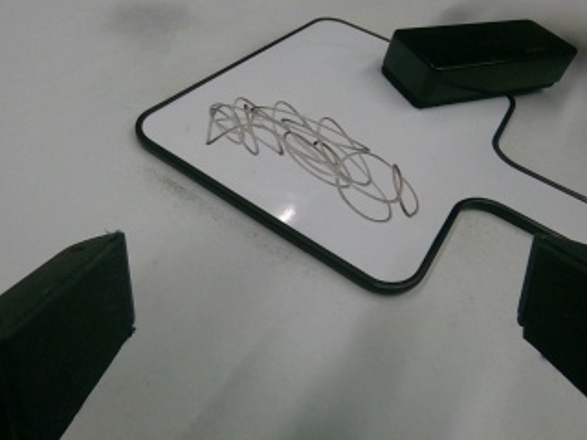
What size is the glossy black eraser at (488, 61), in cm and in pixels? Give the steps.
Actual span ≈ 13.0 cm
Edge pixels: (382, 70), (574, 54)
Span in pixels = sqrt((574 - 382)^2 + (70 - 54)^2) = 193 px
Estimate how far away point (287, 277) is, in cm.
16.3
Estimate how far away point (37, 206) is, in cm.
17.2
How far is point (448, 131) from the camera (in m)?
0.24
